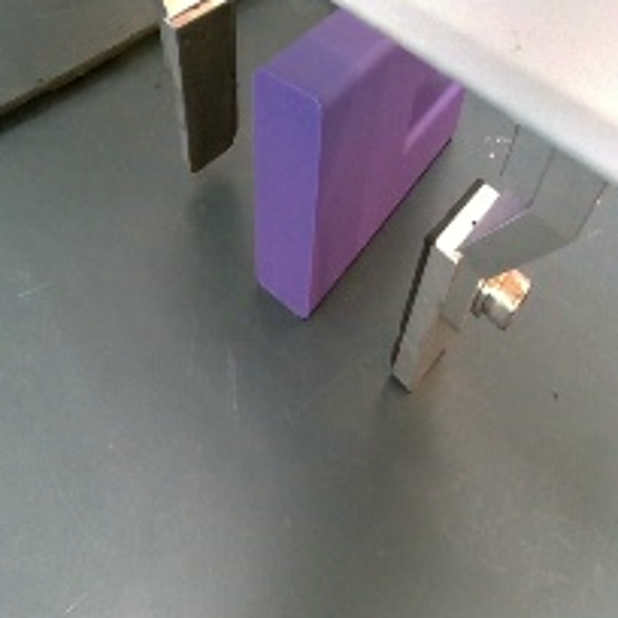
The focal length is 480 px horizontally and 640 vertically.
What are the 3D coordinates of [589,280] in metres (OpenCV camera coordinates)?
(0.089, -0.007, 0.159)

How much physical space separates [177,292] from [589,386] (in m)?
0.12

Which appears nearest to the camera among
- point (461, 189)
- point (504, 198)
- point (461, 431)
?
point (504, 198)

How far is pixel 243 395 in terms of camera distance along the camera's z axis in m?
0.13

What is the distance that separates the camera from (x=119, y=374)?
0.13 metres

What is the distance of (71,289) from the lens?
0.465 feet

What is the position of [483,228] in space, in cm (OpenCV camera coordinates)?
(3.7, -1.3, 10.5)

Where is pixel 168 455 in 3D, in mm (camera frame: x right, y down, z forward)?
(-35, 27, 115)

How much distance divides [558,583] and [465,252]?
0.06m

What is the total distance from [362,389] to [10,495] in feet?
0.30

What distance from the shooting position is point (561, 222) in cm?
9.3

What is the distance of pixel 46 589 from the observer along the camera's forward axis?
0.10m

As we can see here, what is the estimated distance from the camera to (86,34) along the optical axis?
0.20 metres

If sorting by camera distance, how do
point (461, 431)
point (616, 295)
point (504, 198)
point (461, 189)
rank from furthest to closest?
point (461, 189), point (616, 295), point (461, 431), point (504, 198)

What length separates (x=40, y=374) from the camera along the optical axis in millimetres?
125

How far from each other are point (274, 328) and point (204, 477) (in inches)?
1.58

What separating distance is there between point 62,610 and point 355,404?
3.07 inches

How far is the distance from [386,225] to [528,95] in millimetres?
99

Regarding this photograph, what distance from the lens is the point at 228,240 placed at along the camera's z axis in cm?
15.8

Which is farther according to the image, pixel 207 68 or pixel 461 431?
pixel 207 68

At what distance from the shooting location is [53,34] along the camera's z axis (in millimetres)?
192

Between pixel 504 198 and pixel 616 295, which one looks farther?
pixel 616 295
